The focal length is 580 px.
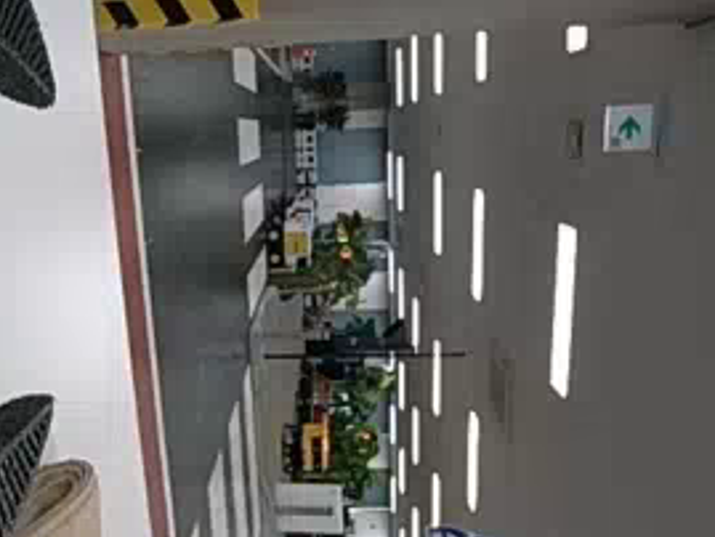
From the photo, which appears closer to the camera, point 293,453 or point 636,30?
point 636,30

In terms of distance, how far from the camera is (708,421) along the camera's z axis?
111.84 inches

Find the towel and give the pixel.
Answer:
[62, 525]

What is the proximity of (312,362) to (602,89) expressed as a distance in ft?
14.51

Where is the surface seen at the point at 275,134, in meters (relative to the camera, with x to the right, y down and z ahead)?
(-1.003, -1.616, 6.818)

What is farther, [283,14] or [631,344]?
[631,344]

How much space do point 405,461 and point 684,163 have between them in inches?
191.17

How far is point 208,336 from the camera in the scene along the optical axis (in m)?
4.31

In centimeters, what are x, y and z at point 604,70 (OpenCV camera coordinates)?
(146.6, -119.3, 362.1)

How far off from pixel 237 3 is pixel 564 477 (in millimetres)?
3977

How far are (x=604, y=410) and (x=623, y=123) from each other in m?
1.80

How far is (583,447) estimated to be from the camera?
13.572ft

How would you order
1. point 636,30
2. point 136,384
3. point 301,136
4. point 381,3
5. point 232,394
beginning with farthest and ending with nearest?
point 301,136 > point 232,394 > point 636,30 > point 136,384 > point 381,3

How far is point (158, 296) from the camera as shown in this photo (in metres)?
3.21

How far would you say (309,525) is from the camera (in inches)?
263.52

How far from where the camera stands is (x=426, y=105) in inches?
259.94

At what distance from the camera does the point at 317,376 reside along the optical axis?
6.92 m

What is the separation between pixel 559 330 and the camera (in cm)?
436.3
